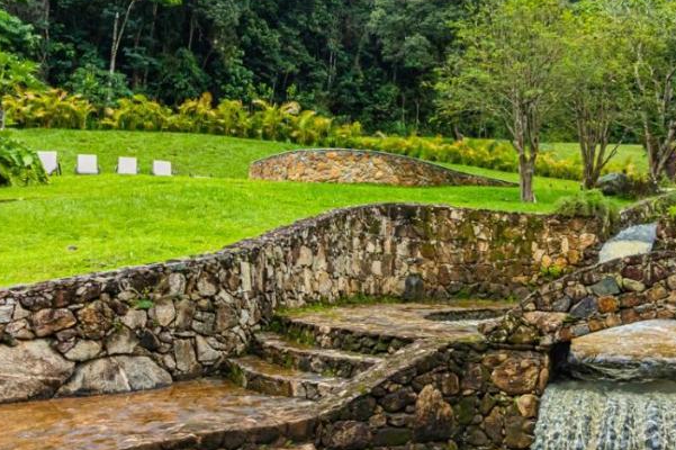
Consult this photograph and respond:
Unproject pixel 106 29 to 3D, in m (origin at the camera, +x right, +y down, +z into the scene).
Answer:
(-10.37, -9.04, 36.02)

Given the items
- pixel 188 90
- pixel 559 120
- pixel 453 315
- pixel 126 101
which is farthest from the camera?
pixel 188 90

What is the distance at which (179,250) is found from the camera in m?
10.8

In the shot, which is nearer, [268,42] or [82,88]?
[82,88]

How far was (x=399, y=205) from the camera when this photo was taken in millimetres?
13746

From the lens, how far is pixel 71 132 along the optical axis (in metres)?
25.3

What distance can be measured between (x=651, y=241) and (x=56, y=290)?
11.4 metres

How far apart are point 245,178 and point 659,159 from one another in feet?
40.3

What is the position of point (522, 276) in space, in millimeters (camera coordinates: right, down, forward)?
(3891, 1078, 14657)

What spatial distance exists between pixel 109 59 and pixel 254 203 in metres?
23.1

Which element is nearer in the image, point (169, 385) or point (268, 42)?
point (169, 385)

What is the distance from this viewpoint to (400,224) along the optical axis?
45.1 ft

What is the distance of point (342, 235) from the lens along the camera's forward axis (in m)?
12.4

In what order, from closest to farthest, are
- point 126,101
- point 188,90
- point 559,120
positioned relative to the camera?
1. point 559,120
2. point 126,101
3. point 188,90

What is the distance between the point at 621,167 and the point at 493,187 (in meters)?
11.1

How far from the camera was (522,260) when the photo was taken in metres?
14.7

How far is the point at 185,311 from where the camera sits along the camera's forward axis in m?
9.30

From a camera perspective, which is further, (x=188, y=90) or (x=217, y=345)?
(x=188, y=90)

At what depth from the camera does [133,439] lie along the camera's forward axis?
22.5ft

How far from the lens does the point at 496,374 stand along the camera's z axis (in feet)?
27.8

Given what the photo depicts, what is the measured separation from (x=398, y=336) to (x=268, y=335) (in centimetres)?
202

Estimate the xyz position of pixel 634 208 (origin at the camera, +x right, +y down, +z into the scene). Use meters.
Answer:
(6.83, -0.38, 15.60)

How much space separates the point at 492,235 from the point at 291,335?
6.00 m
